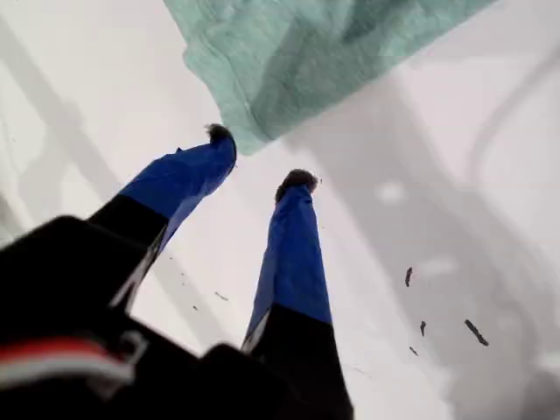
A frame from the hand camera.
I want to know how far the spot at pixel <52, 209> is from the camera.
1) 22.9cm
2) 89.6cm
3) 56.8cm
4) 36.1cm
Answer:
4
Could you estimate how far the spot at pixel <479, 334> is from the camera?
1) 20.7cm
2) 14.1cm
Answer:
1
